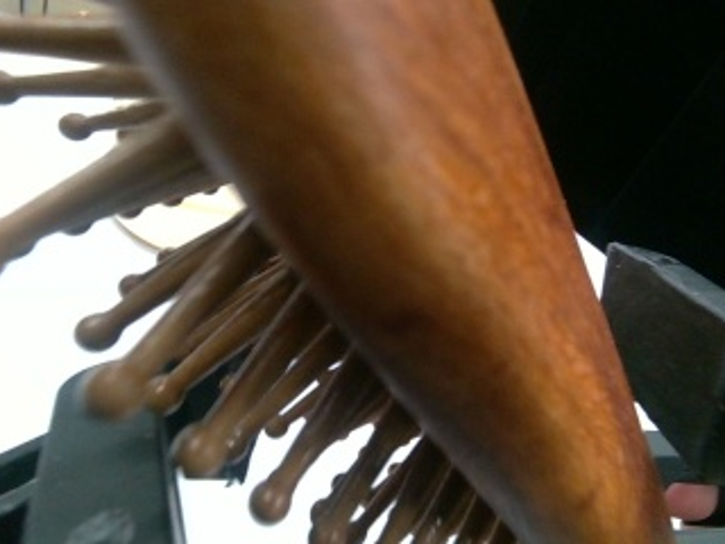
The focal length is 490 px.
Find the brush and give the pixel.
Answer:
[424,227]

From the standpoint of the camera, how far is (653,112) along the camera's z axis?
1067mm

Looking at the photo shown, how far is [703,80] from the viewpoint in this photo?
991 mm

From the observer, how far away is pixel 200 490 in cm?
18.1

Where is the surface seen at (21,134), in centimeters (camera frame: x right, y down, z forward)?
(-20.0, -8.1, 30.1)

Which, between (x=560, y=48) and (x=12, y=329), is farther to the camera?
(x=560, y=48)

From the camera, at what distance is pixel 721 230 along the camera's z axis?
1016 mm

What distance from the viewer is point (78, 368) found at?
19.9 cm

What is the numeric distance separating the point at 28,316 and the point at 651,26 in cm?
126.4

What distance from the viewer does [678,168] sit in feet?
3.461

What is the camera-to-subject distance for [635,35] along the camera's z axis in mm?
1060

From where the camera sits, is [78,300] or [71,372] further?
[78,300]

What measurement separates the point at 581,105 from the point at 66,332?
4.069 ft

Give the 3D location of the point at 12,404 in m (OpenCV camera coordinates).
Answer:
(-0.122, 0.046, 0.179)

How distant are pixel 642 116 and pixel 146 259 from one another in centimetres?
117.2

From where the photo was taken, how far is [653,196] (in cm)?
109.6
